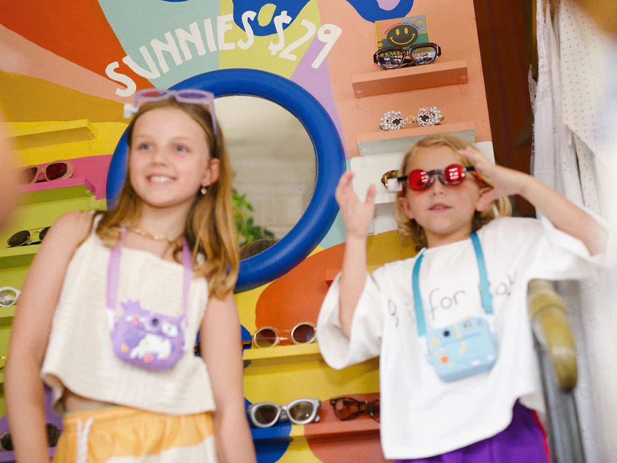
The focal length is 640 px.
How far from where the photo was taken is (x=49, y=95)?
2416mm

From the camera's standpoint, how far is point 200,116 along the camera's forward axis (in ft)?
5.78

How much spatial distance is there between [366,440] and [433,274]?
1.79 feet

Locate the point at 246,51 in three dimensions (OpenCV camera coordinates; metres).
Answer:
(-0.22, -0.65, 2.33)

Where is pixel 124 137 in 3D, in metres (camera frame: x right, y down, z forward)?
(-0.63, -0.32, 2.18)

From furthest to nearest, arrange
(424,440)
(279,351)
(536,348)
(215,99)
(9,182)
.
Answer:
(215,99) > (279,351) > (424,440) > (536,348) > (9,182)

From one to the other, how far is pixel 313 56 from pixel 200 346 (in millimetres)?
1159

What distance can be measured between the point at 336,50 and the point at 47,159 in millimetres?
1134

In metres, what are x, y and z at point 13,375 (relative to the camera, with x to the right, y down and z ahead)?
(-0.64, 0.31, 1.39)

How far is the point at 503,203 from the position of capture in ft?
5.86

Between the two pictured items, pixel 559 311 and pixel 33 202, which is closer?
pixel 559 311

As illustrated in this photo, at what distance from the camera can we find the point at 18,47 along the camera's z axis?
2486mm

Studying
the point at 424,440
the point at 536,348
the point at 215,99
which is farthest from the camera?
the point at 215,99

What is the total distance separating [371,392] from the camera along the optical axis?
1.88 m

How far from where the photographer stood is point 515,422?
146 cm

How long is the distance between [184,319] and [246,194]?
0.70 metres

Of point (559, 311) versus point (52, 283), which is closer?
point (559, 311)

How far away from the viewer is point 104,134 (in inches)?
91.6

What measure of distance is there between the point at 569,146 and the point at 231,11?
4.30 ft

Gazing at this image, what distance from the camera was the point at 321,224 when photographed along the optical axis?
2034 millimetres

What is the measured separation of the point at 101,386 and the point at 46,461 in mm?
191

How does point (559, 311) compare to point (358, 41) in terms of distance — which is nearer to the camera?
point (559, 311)

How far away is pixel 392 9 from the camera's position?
2.30 metres
